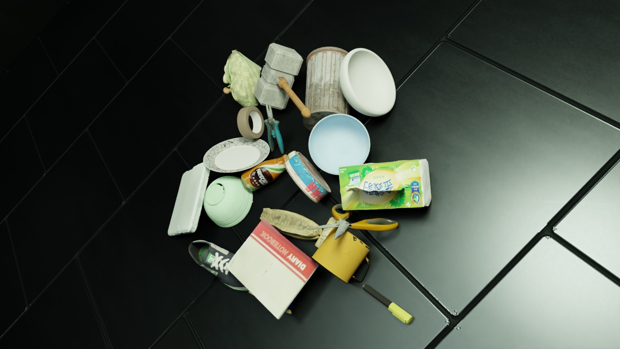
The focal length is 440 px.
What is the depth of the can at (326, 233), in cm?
105.9
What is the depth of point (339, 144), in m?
1.075
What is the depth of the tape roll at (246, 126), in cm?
129.7
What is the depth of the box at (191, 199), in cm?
129.1
